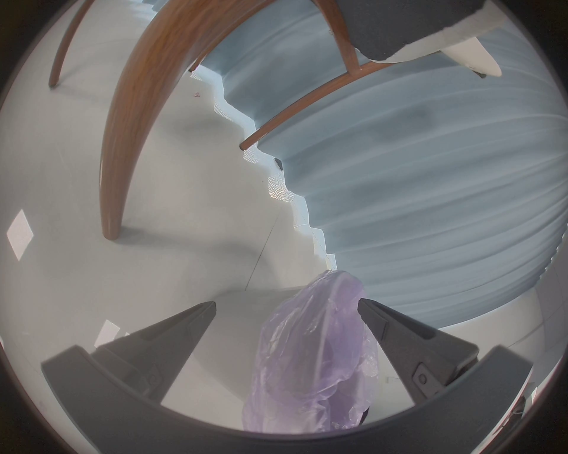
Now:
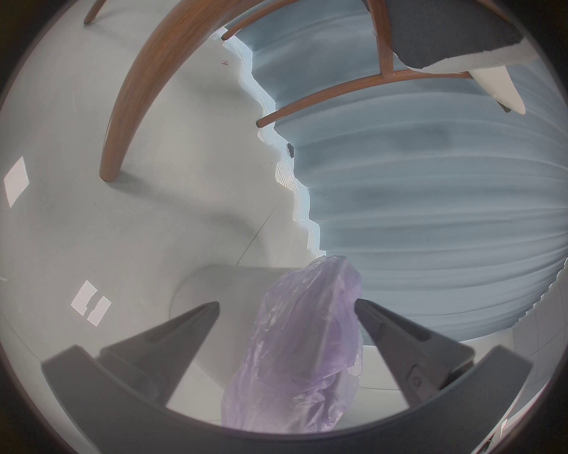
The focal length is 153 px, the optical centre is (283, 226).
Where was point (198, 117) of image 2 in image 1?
[182, 156]
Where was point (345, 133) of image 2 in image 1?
[328, 137]
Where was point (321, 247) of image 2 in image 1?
[328, 251]
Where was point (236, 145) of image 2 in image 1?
[224, 173]
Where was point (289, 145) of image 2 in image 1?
[276, 160]
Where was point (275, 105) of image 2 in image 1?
[255, 123]
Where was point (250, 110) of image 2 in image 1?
[231, 134]
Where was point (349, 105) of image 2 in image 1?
[325, 109]
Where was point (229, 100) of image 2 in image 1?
[209, 131]
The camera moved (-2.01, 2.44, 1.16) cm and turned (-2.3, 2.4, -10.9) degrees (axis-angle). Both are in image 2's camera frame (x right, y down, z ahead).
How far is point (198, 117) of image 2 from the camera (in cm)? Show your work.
Same point in image 1: (182, 156)
Lens distortion: too large to triangulate
Estimated depth ≈ 25.7 cm
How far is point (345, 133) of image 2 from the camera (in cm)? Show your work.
Same point in image 1: (328, 137)
Lens distortion: too large to triangulate
Estimated depth ≈ 43.6 cm
